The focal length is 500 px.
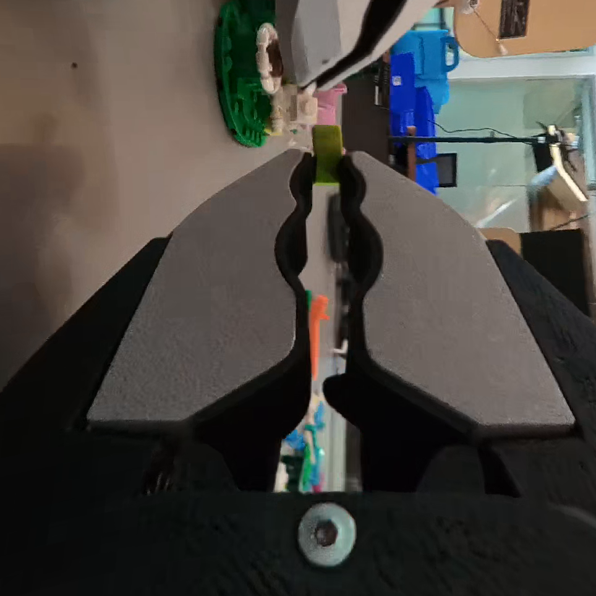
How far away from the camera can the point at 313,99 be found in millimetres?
210

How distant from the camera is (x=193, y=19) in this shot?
0.533 feet

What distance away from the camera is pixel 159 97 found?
0.473 feet

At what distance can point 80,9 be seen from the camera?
0.344ft

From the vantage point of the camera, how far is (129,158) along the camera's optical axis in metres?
0.133

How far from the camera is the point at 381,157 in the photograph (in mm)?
735

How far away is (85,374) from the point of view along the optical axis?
0.251 feet

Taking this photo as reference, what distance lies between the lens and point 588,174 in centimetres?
382.5

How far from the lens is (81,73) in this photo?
0.109m

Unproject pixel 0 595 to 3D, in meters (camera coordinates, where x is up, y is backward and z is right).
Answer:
(-0.025, -0.055, -0.027)
